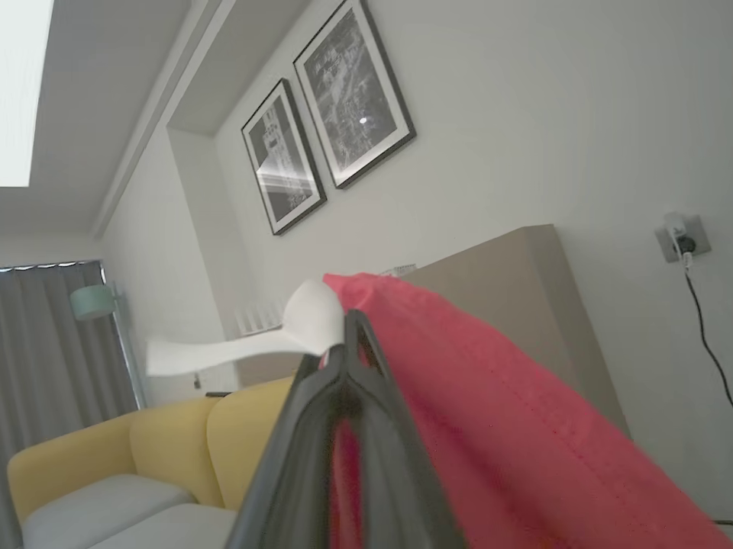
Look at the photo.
(1) Is point 114,229 further back in the scene than point 327,84?
Solution: Yes
(2) I'd like to know which is nearer the camera: point 463,107 or point 215,71.
Solution: Point 463,107
(3) Which is the more distant of point 139,479 and point 327,64?
Solution: Point 139,479
(4) Estimate the distance between the camera and point 713,498. (Unit: feet)
Solution: 2.9 ft
(5) Could you tell me how far apart point 713,498 and point 114,229 really are? (Unit: feet)
Solution: 11.7 ft
